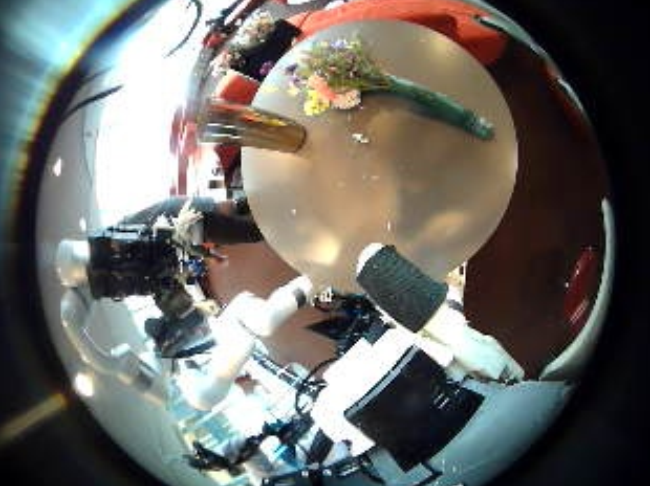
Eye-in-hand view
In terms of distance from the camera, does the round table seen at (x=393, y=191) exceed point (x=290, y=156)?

no

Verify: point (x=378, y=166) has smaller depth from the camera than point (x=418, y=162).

no

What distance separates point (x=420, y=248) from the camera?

33.4cm

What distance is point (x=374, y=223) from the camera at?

38.4cm

